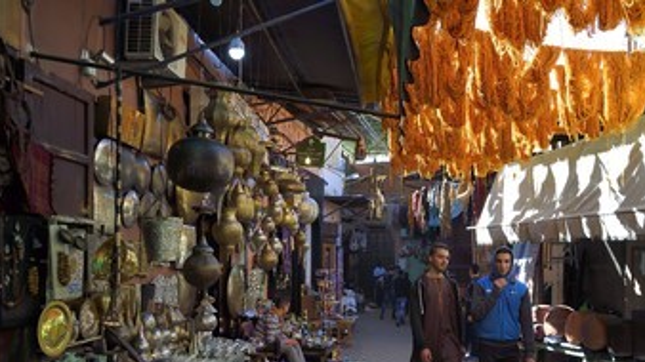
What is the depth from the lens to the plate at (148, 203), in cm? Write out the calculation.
Edge pixels: (148, 191), (148, 217)
Actual size across the view ≈ 24.3 cm
Size in the image = 217 - 191 = 26 px
Focal length ≈ 620 px
Distance = focal length × actual size / size in the image = 620 × 24.3 / 26 = 579.5 cm
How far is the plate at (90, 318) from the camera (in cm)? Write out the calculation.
Edge pixels: (89, 298), (89, 339)
Actual size across the view ≈ 29.7 cm
Size in the image = 339 - 298 = 41 px
Distance = focal length × actual size / size in the image = 620 × 29.7 / 41 = 449.1 cm
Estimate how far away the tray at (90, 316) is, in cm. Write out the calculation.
Edge pixels: (87, 297), (90, 339)
Actual size across the view ≈ 30.1 cm
Size in the image = √((90 - 87)² + (339 - 297)²) = 42 px
Distance = focal length × actual size / size in the image = 620 × 30.1 / 42 = 444.3 cm
